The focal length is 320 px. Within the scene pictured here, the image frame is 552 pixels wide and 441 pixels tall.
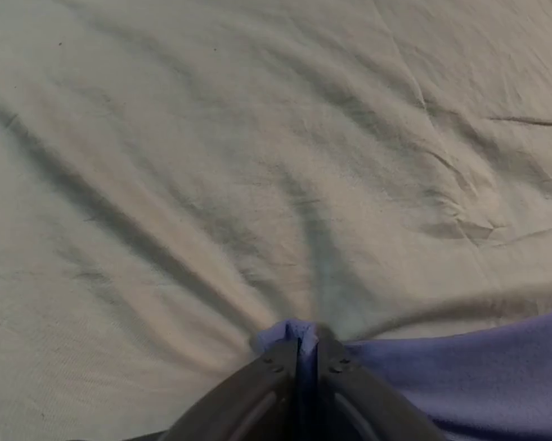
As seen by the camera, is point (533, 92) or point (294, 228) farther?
point (533, 92)

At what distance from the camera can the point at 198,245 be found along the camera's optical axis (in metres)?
0.107

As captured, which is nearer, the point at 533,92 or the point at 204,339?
the point at 204,339

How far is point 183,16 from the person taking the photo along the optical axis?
159mm

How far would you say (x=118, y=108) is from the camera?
13.4cm

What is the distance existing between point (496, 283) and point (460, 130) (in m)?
0.068

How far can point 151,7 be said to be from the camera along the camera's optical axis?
0.167 meters

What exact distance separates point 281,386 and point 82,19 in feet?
0.825

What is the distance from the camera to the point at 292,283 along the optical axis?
10.7 cm

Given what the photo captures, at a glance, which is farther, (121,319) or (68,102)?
(68,102)

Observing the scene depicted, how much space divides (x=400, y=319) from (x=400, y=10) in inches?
6.79

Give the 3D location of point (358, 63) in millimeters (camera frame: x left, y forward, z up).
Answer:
(-38, 137, 75)

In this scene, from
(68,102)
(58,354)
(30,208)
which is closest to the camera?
(58,354)

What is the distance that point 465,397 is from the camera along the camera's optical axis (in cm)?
8.8

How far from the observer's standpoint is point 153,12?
16.4cm

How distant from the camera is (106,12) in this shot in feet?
0.561

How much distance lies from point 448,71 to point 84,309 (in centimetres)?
19.4

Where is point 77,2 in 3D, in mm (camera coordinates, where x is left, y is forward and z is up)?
(166, 185, 170)

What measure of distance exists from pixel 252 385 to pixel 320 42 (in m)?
0.151

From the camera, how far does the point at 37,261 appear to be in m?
0.109

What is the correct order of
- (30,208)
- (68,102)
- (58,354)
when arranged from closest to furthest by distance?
(58,354)
(30,208)
(68,102)

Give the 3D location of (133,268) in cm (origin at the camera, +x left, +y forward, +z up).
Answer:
(5.1, 10.7, -1.7)

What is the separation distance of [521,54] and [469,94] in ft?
0.242
